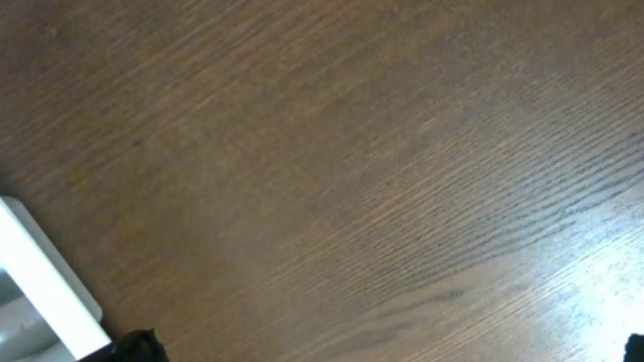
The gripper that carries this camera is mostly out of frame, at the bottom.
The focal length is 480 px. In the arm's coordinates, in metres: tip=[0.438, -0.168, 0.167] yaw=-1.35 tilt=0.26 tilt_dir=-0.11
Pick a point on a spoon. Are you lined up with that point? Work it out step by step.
Spoon: pixel (0, 331)
Where the gripper would land: (362, 188)
Offset right in the picture ≈ -0.190 m
Offset up in the picture ≈ -0.071 m
Picture right, in the arm's axes = (cos(yaw), sin(yaw)) = (cos(-1.35), sin(-1.35)) = (0.219, -0.976)
Picture up, in the arm's axes = (-sin(yaw), cos(yaw)) = (0.976, 0.219)
Move = offset right × picture right + offset up × picture up = -0.190 × (0.219, -0.976) + (-0.071) × (0.976, 0.219) = (-0.111, 0.170) m
Goal = tip + move = (0.438, -0.168) + (-0.111, 0.170) = (0.327, 0.002) m
Length of the move = √((-0.111)² + 0.170²) = 0.203 m
Lined up (within 0.02 m)? 0.203 ≥ 0.02, so no
